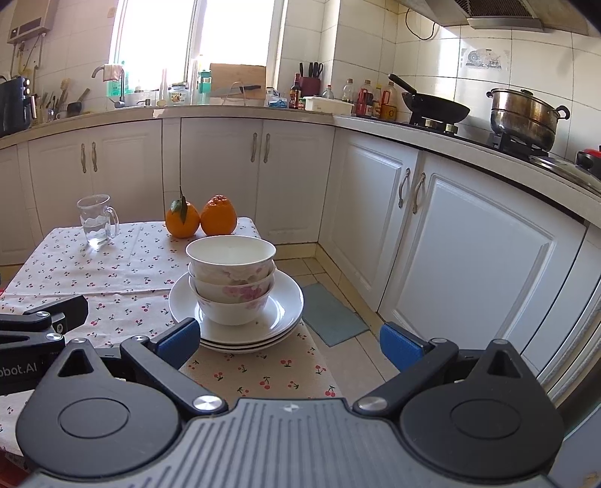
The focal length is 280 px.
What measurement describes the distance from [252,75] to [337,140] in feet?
2.338

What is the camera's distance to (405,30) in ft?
4.001

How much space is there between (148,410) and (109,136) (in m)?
1.348

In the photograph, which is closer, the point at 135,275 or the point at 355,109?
the point at 135,275

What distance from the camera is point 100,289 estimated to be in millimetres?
394

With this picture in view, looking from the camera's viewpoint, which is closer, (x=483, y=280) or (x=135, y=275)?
(x=135, y=275)

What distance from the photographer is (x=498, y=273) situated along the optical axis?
22.69 inches

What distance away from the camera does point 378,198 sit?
1.045 meters

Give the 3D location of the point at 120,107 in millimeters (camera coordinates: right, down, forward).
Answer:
(-943, -831, 1167)

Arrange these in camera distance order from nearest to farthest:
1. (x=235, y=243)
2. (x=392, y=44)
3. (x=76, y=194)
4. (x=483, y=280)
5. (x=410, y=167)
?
(x=235, y=243)
(x=483, y=280)
(x=410, y=167)
(x=76, y=194)
(x=392, y=44)

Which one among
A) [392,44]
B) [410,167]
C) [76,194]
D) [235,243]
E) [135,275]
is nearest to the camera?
[235,243]

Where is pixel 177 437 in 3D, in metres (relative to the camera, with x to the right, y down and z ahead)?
(-0.021, 0.034, 0.041)

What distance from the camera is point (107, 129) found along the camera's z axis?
37.67 inches

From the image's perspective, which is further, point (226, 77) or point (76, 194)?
point (226, 77)

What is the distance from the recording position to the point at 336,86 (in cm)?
138.8

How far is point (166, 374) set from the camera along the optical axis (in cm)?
6.4

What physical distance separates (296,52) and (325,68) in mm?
247

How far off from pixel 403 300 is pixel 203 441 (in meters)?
1.024

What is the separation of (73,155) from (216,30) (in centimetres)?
116.6

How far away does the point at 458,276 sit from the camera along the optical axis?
71.4 centimetres

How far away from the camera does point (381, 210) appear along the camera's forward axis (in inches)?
40.81

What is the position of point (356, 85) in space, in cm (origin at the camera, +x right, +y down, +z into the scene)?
(38.6, -102.0, 140.0)

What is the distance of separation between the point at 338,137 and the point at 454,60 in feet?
2.600
